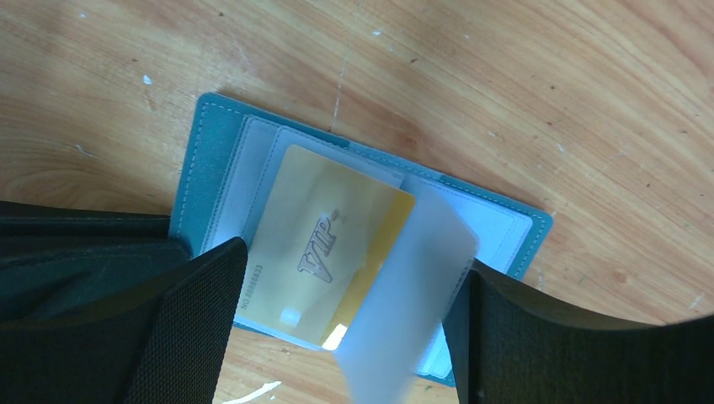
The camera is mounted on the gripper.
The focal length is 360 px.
What's the minimum gripper opening that fits around the yellow card at pixel (335, 214)? Give it in m. Number only.
0.052
